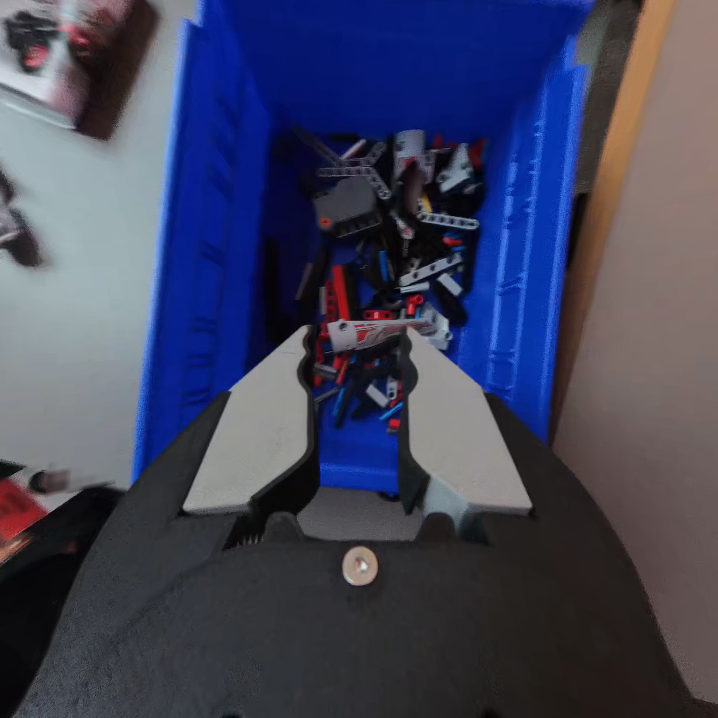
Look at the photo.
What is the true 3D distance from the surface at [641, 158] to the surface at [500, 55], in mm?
118
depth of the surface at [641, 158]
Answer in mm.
204
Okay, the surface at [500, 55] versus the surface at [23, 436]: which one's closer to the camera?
surface at [500, 55]
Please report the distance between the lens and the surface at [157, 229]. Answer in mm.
257
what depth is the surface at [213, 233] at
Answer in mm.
191
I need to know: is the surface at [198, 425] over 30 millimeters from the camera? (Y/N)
Y
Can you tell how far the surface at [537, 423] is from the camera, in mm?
165
